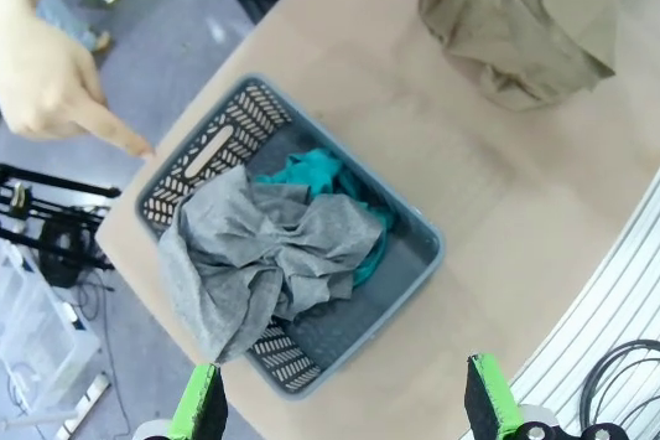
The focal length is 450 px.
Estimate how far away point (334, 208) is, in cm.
45.8
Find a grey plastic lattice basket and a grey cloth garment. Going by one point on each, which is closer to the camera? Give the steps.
Grey plastic lattice basket: at (255, 127), depth ≈ 56.9 cm
Grey cloth garment: at (253, 253), depth ≈ 45.1 cm
Depths: 45.1 < 56.9
Answer: grey cloth garment
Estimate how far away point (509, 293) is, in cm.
49.6
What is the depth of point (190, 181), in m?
0.553
